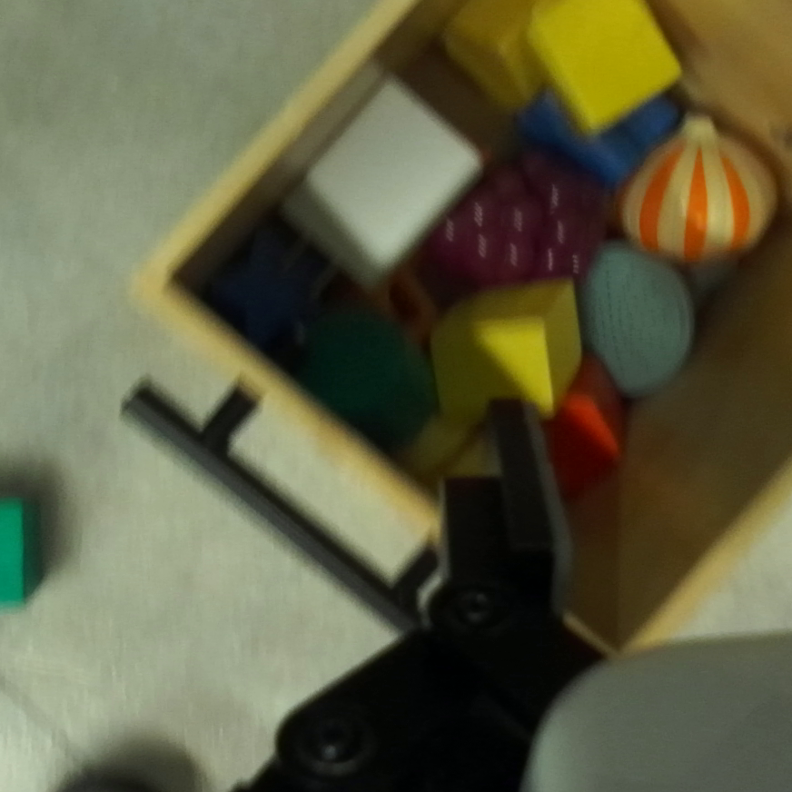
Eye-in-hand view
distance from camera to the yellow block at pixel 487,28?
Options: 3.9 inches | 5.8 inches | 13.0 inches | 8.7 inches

13.0 inches

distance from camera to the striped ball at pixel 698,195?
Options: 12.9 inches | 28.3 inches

12.9 inches

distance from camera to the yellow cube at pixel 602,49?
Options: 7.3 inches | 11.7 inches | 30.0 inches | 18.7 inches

11.7 inches

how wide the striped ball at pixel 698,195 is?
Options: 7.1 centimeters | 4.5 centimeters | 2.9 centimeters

4.5 centimeters

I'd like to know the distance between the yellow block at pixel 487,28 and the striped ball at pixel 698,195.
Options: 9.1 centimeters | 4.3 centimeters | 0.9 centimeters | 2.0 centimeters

9.1 centimeters

